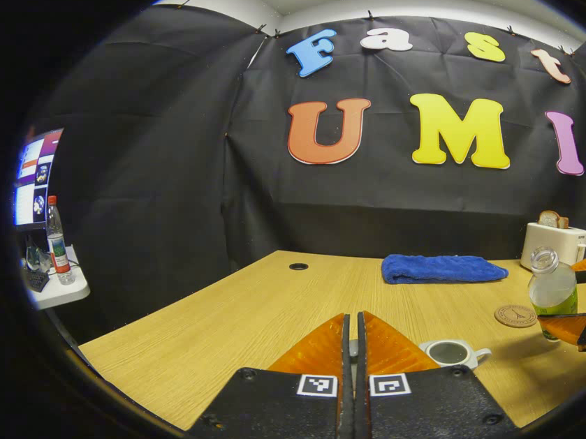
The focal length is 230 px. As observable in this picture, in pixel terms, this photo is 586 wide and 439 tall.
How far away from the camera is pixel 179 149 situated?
0.677 m

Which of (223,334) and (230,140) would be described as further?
(230,140)

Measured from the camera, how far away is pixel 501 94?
379 millimetres

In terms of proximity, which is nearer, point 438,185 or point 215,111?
point 438,185

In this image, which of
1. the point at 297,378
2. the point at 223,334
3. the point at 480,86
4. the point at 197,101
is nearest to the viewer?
the point at 297,378

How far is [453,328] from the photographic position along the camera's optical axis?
226 millimetres

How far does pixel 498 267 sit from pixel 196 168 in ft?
3.321

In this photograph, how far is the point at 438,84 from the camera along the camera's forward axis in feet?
1.661

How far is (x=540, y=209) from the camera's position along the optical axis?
354mm

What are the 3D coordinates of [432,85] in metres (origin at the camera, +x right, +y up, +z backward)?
(0.440, 0.547, -0.518)

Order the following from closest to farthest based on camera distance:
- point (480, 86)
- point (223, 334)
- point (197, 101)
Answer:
point (223, 334)
point (480, 86)
point (197, 101)

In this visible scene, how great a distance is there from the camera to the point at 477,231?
1.601ft

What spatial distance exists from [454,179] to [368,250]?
376mm

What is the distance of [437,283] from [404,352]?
1.411ft

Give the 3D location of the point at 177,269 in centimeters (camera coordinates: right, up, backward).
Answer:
(-42.8, -19.4, -69.7)

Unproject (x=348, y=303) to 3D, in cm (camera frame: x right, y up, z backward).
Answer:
(9.5, -17.5, -36.7)

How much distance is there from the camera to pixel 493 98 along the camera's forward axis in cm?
40.1

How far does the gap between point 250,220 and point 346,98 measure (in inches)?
24.95

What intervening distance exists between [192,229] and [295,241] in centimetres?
38.2

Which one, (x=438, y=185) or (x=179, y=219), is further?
(x=179, y=219)

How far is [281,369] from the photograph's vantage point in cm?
8.1

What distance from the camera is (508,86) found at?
34.8cm

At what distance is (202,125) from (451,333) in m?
0.982
